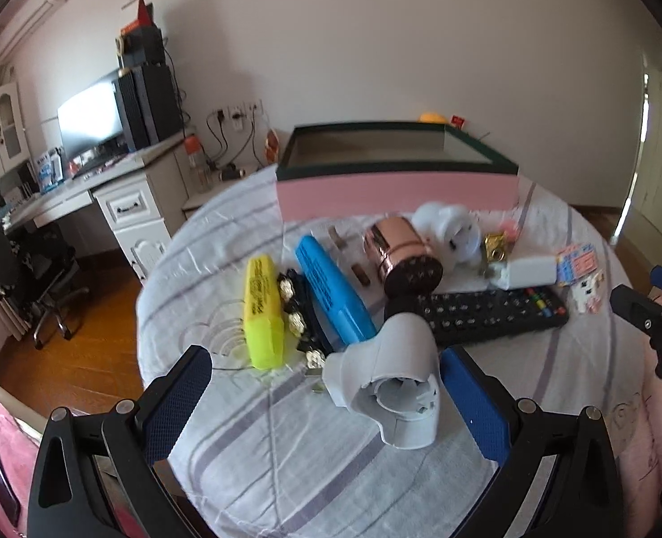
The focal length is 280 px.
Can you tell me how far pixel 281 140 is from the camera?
1276 millimetres

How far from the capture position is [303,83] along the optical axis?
110.1 centimetres

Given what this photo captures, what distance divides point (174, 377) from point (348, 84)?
1402 mm

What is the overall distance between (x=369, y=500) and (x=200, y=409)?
0.349 feet

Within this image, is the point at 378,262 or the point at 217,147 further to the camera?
the point at 217,147

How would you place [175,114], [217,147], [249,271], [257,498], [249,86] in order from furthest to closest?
[217,147] > [249,86] > [175,114] > [249,271] > [257,498]

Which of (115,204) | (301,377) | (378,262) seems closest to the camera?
(301,377)

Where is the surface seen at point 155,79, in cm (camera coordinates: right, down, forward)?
(-74.4, -81.7, 79.1)

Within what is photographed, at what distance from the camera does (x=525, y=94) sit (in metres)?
1.11

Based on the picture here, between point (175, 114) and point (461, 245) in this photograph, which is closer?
point (461, 245)

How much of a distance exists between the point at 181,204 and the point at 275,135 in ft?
1.88

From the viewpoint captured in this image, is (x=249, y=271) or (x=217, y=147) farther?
(x=217, y=147)

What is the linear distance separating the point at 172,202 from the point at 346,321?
109.1 centimetres

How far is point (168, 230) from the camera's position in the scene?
951 mm

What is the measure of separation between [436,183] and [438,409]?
230 millimetres

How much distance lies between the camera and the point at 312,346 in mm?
155

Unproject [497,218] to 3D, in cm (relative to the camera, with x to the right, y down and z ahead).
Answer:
(19.2, -5.7, 27.1)

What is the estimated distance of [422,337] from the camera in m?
0.12

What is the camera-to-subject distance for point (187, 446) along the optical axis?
11.9cm

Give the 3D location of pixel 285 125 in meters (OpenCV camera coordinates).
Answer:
(-0.223, -0.714, 1.228)

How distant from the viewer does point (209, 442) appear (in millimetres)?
119

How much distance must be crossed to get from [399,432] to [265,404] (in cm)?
7.3

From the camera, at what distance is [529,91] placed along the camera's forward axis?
1091 millimetres
